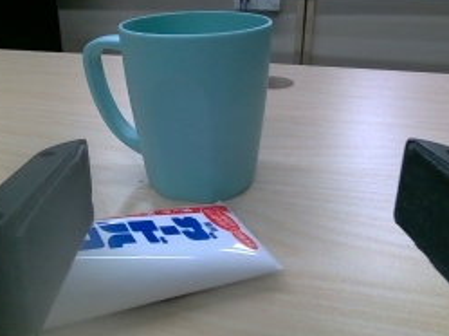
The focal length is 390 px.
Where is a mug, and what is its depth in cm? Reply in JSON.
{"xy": [195, 53], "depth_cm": 18.9}
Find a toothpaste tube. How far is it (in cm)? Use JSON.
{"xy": [166, 253], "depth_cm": 16.3}
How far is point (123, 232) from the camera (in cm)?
16.9
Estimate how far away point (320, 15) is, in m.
1.387
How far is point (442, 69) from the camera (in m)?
1.326
